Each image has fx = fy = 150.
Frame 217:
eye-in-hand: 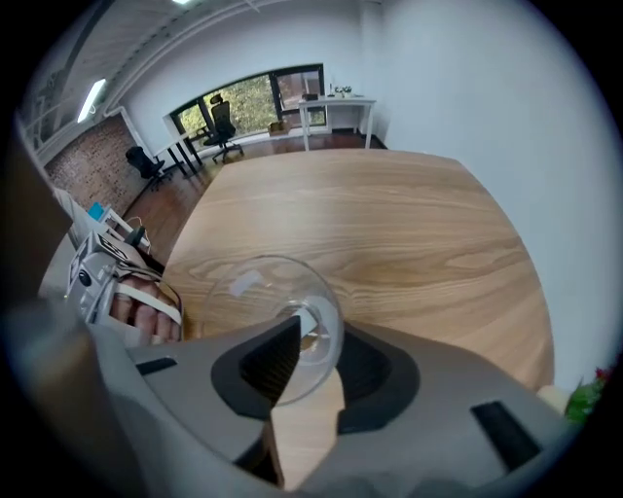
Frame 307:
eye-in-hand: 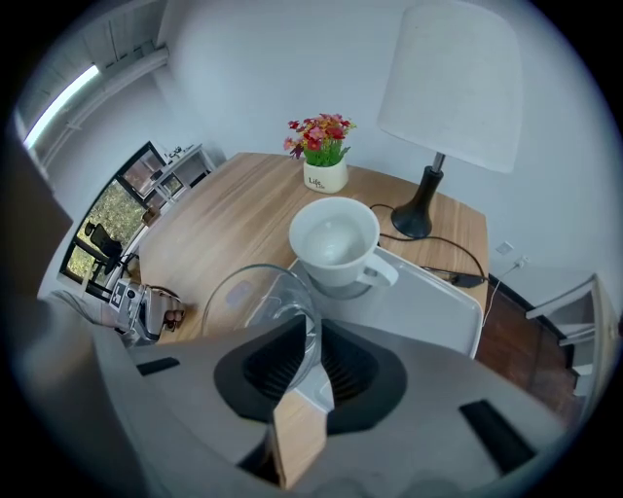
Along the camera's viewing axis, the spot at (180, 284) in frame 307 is 0.30 m out.
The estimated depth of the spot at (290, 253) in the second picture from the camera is 0.29 m.
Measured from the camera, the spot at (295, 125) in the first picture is 2.42 m away.
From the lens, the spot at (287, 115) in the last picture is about 0.74 m away.
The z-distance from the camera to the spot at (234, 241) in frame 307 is 0.34 m.
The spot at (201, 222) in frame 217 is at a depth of 0.24 m.
